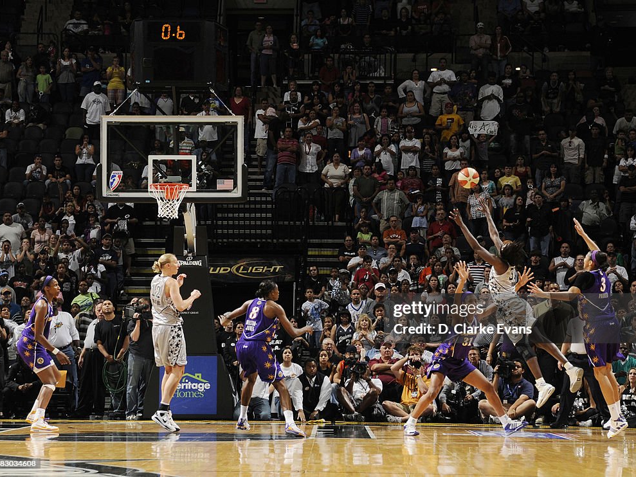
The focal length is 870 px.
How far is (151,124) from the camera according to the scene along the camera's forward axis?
1268cm

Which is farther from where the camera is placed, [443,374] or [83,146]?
[83,146]

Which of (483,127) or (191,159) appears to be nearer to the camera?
(191,159)

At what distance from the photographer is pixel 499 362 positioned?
12.2m

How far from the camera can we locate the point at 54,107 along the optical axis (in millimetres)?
20683

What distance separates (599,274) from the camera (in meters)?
10.3

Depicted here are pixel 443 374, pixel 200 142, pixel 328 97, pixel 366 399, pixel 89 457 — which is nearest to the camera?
pixel 89 457

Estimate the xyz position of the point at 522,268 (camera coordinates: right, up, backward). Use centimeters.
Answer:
(341, -50, -1454)

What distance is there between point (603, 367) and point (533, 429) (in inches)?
64.0

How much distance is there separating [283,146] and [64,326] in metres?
6.21

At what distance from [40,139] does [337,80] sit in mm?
6975

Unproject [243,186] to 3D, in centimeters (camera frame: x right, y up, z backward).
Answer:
(-109, 77, -1278)

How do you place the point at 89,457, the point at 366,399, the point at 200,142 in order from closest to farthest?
the point at 89,457
the point at 366,399
the point at 200,142

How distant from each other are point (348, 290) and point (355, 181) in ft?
10.5

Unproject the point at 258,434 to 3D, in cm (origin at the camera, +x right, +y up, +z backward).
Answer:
(-70, -232, -1031)

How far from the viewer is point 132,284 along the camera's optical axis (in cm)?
1691

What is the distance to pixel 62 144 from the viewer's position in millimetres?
19495

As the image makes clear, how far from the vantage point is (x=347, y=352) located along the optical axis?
13.0 m

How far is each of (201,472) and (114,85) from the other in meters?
14.3

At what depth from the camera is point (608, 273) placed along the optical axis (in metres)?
14.6

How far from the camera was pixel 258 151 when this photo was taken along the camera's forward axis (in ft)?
63.5

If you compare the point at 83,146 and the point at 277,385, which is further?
the point at 83,146

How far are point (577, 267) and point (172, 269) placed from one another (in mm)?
7089
